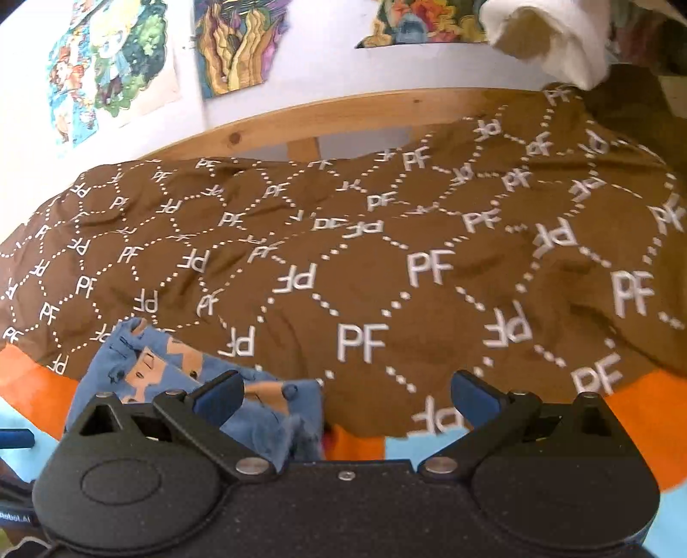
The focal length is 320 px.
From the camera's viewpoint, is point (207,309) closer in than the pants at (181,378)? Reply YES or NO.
NO
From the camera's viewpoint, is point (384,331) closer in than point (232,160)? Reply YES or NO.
YES
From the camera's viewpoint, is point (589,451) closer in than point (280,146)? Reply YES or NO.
YES
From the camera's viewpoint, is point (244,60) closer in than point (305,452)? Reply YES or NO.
NO
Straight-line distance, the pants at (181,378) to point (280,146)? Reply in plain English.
The distance of the pants at (181,378) from point (280,146) is about 0.386 m.
